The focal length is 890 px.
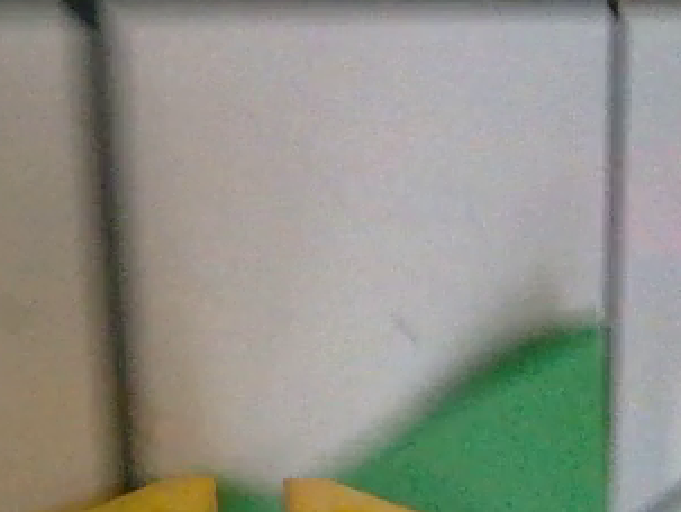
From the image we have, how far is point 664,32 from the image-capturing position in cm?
16.2

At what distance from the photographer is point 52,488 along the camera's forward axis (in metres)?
0.083

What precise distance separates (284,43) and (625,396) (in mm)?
105

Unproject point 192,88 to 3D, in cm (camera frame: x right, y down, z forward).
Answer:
(-1.5, -1.7, 8.8)

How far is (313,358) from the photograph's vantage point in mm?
108

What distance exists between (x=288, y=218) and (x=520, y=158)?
4.7 centimetres

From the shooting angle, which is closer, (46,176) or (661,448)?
(46,176)

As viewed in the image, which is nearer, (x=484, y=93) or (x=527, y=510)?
(x=484, y=93)

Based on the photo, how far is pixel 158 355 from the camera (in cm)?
9.0

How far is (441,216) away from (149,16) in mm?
53

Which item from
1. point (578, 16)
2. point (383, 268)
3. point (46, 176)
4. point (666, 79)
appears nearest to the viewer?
point (46, 176)

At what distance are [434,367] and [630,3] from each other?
0.073 m

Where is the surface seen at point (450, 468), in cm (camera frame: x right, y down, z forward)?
(1.5, 3.0, 13.0)

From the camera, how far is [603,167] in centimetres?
15.2

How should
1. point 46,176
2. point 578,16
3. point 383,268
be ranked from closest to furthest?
point 46,176 < point 383,268 < point 578,16

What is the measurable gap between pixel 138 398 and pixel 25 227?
2.2cm

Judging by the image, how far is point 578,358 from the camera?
0.478ft

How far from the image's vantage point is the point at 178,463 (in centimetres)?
9.4

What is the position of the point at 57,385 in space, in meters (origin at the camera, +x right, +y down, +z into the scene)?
(-0.027, 0.012, 0.082)

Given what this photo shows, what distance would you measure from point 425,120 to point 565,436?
6.2 cm

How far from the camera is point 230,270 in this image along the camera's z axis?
96 mm

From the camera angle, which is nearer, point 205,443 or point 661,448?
point 205,443

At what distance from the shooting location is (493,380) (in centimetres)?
13.2
